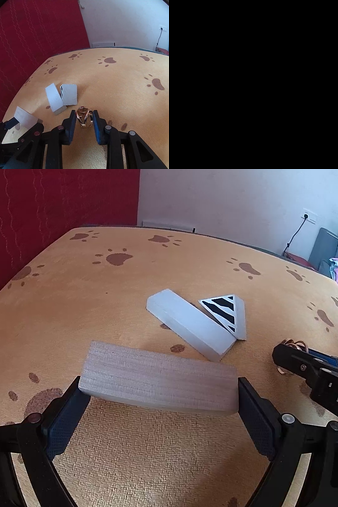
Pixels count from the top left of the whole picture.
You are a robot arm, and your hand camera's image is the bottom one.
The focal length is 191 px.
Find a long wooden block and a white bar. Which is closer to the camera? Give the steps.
Long wooden block: pixel (159, 381), depth ≈ 9.7 cm
White bar: pixel (190, 327), depth ≈ 16.5 cm
Comparison: 9.7 < 16.5
Answer: long wooden block
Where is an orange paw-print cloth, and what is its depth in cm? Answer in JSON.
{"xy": [67, 307], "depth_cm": 18.7}
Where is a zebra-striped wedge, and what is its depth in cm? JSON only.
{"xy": [227, 314], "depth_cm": 16.8}
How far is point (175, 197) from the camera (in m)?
1.173
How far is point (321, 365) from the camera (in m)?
0.088
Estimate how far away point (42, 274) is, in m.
0.231
